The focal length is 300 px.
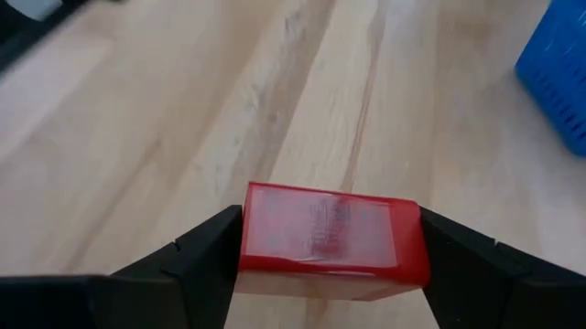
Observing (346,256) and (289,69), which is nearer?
(346,256)

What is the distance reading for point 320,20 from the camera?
0.816 ft

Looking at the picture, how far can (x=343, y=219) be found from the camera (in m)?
0.091

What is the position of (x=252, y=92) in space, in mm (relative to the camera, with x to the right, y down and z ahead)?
(-28, -49, 200)

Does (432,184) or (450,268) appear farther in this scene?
(432,184)

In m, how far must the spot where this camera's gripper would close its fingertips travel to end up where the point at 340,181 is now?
0.065

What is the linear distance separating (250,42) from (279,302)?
0.602 feet

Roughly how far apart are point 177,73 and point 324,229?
0.547 ft

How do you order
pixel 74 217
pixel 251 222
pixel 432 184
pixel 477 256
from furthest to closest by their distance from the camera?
pixel 432 184, pixel 74 217, pixel 251 222, pixel 477 256

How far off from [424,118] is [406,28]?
9.9 centimetres

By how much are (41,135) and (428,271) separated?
206 millimetres

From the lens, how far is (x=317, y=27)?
0.798ft

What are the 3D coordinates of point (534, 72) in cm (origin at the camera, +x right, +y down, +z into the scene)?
(17.9, -7.0, 22.1)

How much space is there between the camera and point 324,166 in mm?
176

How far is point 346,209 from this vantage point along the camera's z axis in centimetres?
9.3

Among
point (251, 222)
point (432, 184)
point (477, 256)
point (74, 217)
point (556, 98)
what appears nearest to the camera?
point (477, 256)

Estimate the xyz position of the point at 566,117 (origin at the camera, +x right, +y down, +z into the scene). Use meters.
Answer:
(0.184, -0.033, 0.199)

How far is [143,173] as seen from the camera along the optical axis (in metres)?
0.163

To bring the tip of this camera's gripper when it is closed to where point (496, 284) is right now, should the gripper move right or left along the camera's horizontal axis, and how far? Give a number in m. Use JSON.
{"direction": "right", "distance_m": 0.032}

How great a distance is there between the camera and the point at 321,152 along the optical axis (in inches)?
7.12

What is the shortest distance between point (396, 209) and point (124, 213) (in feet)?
0.430

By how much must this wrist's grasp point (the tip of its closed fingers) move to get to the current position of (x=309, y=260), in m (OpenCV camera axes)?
(-0.006, 0.008, -0.026)

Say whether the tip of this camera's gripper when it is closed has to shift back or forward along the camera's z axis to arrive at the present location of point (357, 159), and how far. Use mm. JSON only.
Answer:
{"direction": "forward", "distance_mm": 72}

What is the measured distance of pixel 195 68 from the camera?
207 millimetres

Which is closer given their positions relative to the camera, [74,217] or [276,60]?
[74,217]

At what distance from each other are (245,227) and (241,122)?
0.112m

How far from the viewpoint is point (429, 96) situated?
0.705 feet
